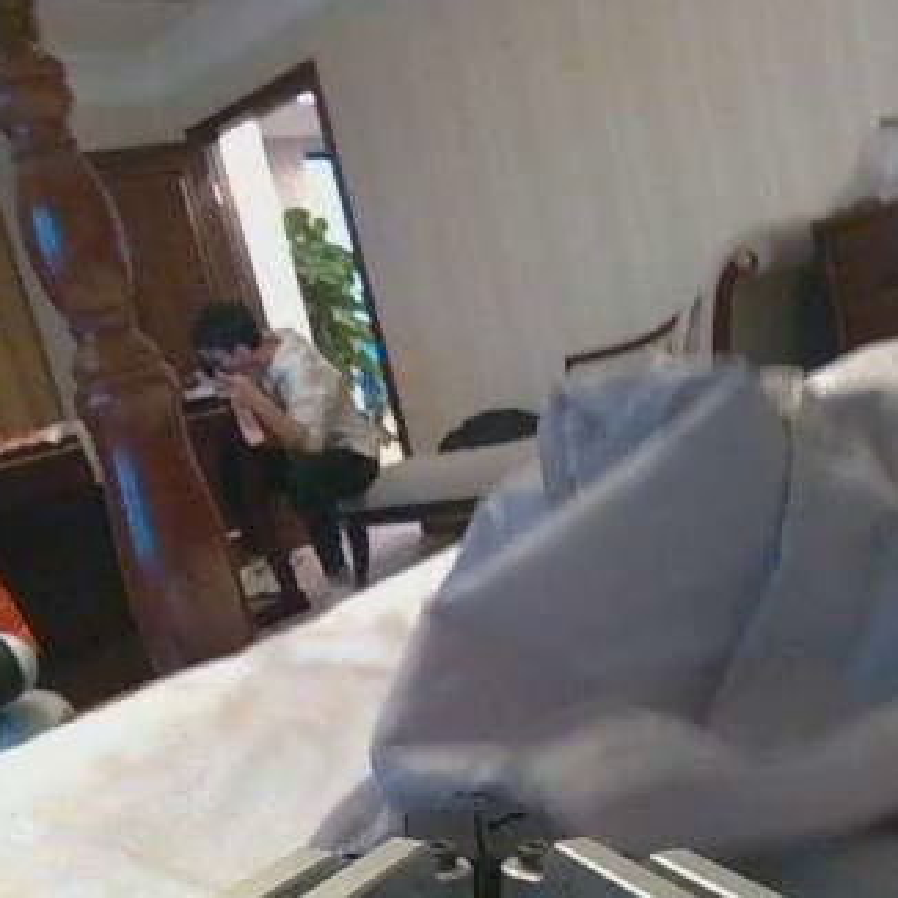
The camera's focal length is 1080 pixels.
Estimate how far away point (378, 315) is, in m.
4.73
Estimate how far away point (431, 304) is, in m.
4.52
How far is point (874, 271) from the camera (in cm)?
287.2
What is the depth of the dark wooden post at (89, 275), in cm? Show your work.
Actual size ≈ 7.3 cm
Endpoints: (45, 289), (129, 263)
Apparent size = √((129 − 45)² + (289 − 263)²) = 88 px
Depth = focal length × actual size / apparent size = 1080 × 7.3 / 88 = 89.6 cm
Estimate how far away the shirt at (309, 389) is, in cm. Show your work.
Actual size ≈ 45.3 cm
Endpoints: (279, 346), (351, 450)
Apparent size = √((351 − 279)² + (450 − 346)²) = 126 px
Depth = focal length × actual size / apparent size = 1080 × 45.3 / 126 = 388.3 cm
